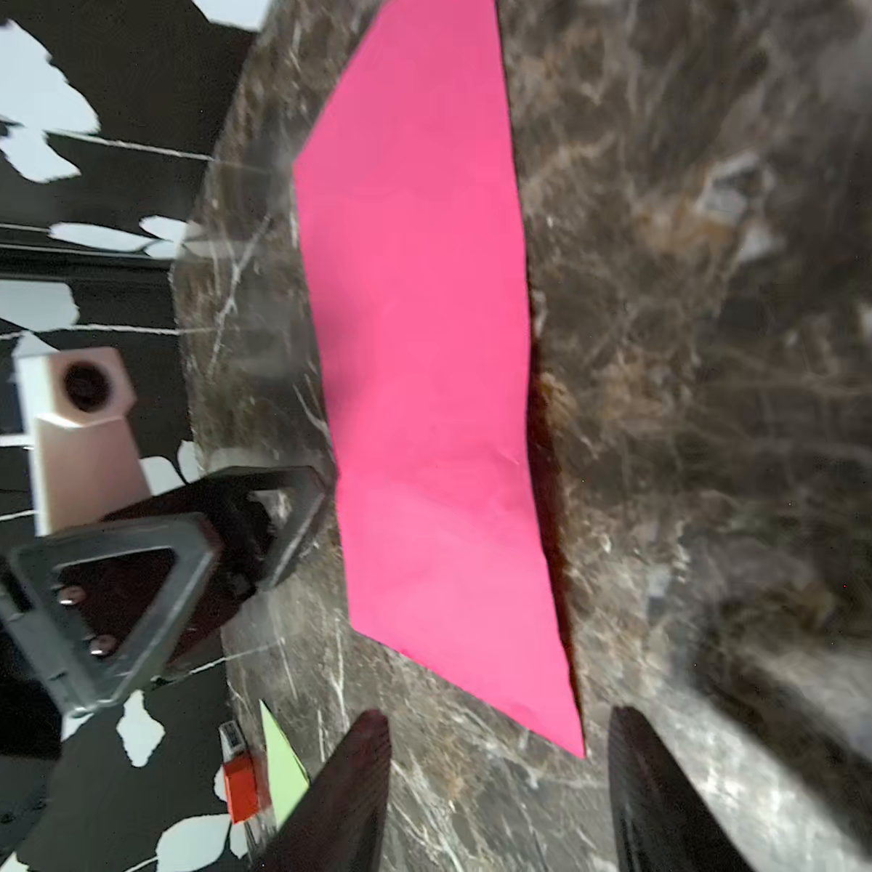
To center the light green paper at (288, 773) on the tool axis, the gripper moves 0.174 metres left and 0.327 metres down.
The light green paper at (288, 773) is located 0.417 metres from the end effector's fingertips.
